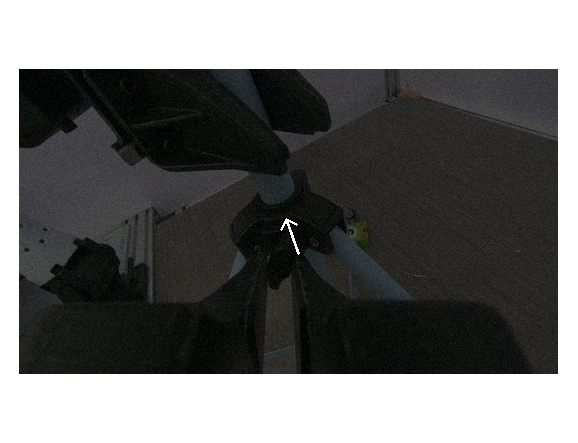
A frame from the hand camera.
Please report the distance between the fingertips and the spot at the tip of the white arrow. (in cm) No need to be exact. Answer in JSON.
{"result_cm": 3}

